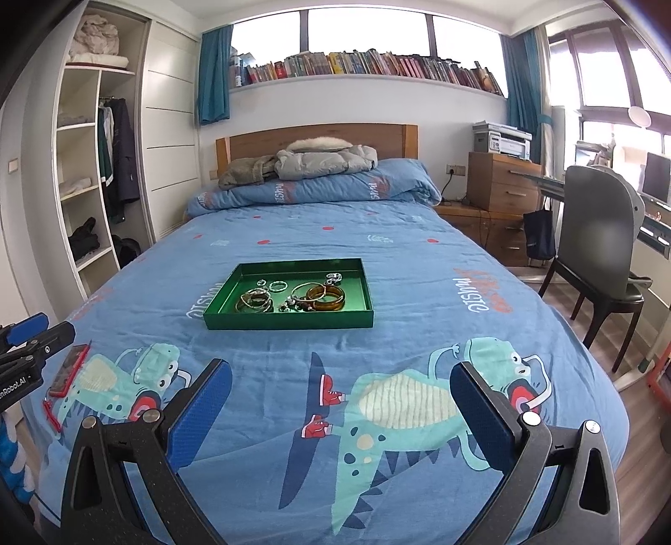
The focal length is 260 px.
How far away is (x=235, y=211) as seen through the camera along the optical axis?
1378 mm

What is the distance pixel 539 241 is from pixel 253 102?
2.331 meters

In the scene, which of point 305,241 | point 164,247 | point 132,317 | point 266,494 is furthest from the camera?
point 164,247

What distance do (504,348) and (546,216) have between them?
1555 mm

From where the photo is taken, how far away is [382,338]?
0.402m

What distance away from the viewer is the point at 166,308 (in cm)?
48.5

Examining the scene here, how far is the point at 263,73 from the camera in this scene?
147.7 cm

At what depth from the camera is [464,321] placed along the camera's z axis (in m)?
0.422

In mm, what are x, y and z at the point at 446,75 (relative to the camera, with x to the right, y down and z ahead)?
(830, -1678, 1418)

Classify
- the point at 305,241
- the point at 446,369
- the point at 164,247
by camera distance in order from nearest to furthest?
1. the point at 446,369
2. the point at 305,241
3. the point at 164,247

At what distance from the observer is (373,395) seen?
0.974 ft

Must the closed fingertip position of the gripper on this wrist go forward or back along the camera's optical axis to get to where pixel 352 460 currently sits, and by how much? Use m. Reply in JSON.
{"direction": "forward", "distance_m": 0.101}

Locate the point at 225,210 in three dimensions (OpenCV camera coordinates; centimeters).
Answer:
(-71.5, -46.5, 143.7)

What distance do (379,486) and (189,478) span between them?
0.211 metres

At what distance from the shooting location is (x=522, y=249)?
1660mm

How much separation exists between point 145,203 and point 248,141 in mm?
909

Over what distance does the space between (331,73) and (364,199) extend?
1.141 m

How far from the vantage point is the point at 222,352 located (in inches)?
14.79

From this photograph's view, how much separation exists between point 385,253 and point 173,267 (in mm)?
659

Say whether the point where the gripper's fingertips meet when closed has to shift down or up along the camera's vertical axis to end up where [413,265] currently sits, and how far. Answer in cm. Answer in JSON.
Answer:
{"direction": "up", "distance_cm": 9.0}

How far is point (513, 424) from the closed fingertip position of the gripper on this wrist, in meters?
0.088

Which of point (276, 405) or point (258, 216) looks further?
point (258, 216)

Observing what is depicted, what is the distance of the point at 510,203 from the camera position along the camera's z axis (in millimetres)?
1516

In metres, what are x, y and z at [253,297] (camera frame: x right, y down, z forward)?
(-0.177, 0.022, 0.499)

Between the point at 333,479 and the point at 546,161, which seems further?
the point at 546,161

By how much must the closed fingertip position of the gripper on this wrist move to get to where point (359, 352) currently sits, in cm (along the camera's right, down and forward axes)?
(2.5, 6.2, 24.7)

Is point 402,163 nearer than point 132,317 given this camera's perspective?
No
